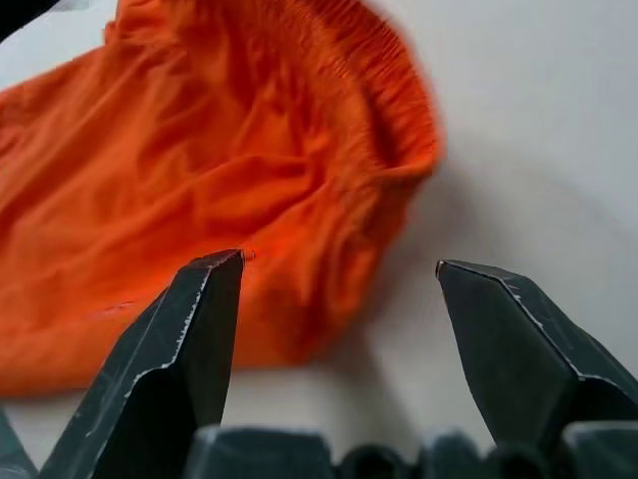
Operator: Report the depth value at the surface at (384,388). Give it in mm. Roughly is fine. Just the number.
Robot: 123
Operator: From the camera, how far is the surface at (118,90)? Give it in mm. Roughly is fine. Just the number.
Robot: 238
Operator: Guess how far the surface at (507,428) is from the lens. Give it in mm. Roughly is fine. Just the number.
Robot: 74
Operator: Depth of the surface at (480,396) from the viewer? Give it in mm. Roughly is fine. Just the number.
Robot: 83
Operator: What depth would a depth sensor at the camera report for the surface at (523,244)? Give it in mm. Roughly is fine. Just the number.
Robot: 135
